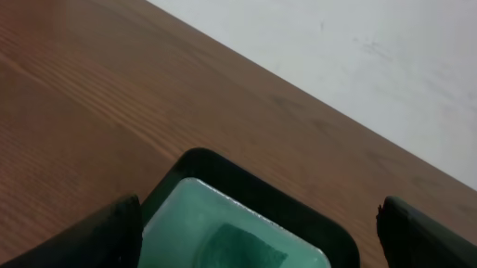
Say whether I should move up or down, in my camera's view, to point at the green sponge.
down
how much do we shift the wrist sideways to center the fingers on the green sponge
left 1.9 centimetres
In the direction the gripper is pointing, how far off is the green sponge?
8.9 centimetres
